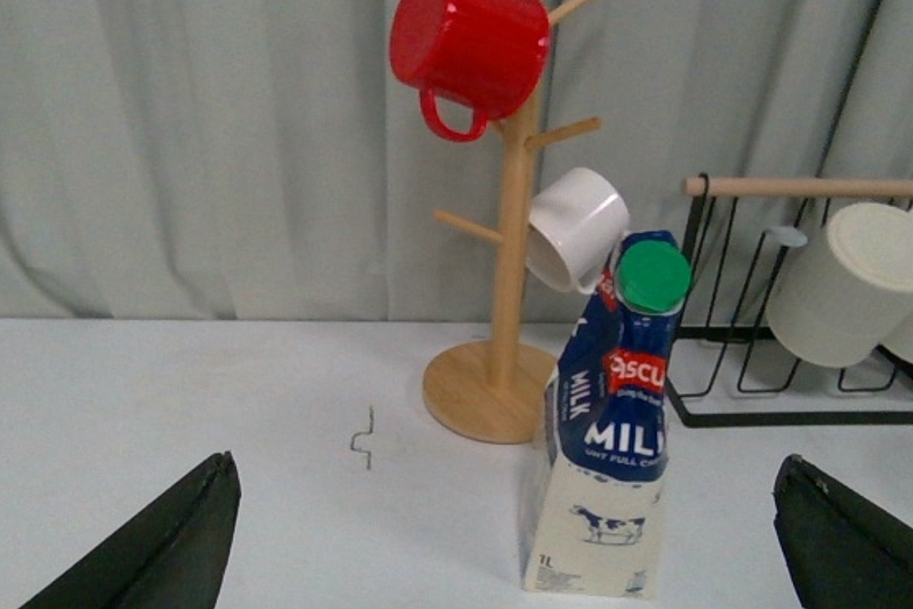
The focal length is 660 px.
1. What's the forward offset of the cup at <468, 40> from the fingertips along the tool axis in meters?
0.295 metres.
2. The cup at <468, 40>: how far above or below the gripper axis, as the wrist camera sees it in meters?
Up by 0.026 metres.
